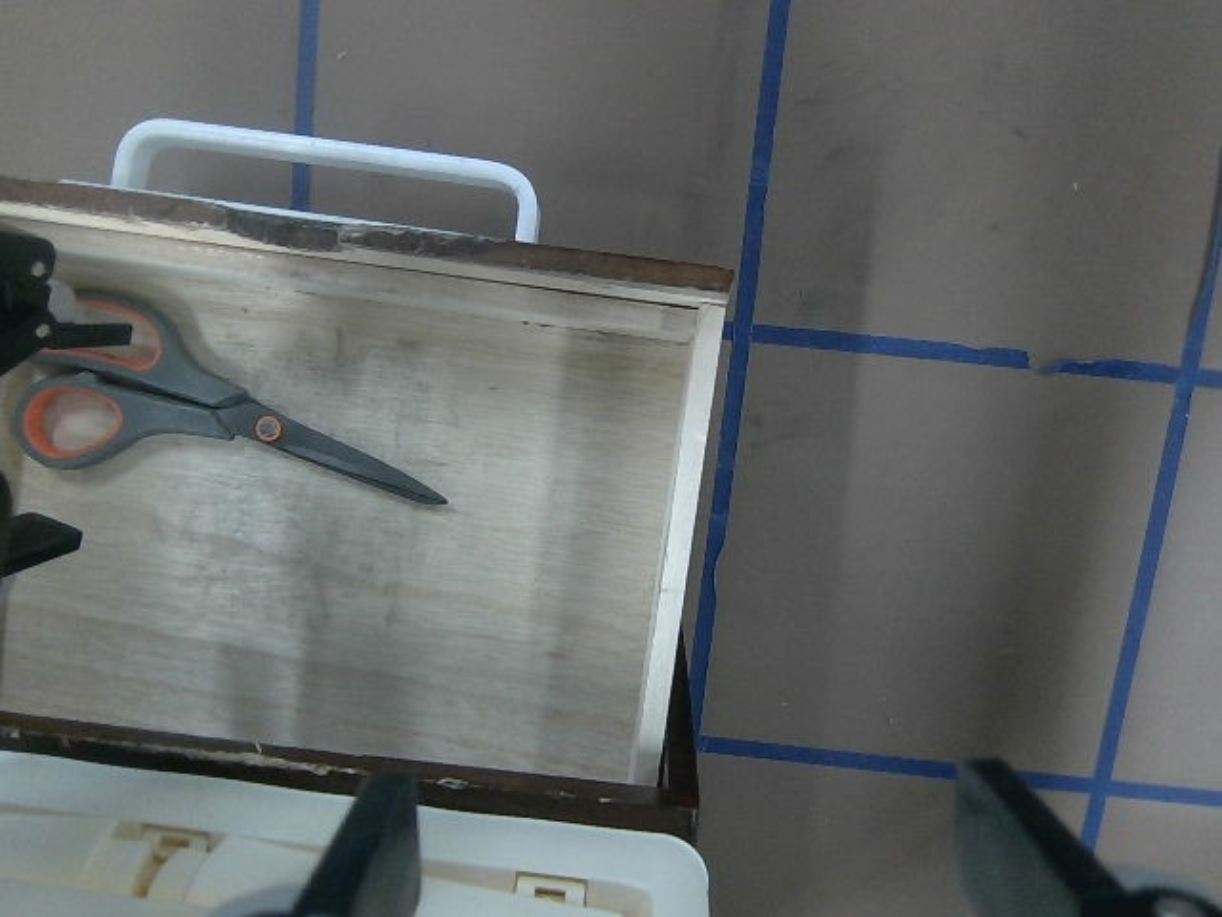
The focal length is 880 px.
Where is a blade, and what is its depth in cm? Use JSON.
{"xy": [252, 421], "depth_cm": 38.1}
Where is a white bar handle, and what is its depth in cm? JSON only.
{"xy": [155, 134], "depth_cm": 34.6}
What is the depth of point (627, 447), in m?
0.38
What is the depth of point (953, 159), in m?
0.46
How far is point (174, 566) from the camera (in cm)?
38.7
